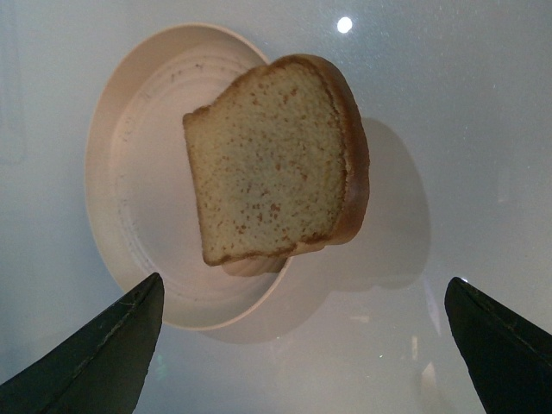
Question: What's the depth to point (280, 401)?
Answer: 25.9 cm

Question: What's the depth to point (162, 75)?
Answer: 27.8 cm

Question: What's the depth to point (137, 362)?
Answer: 8.4 cm

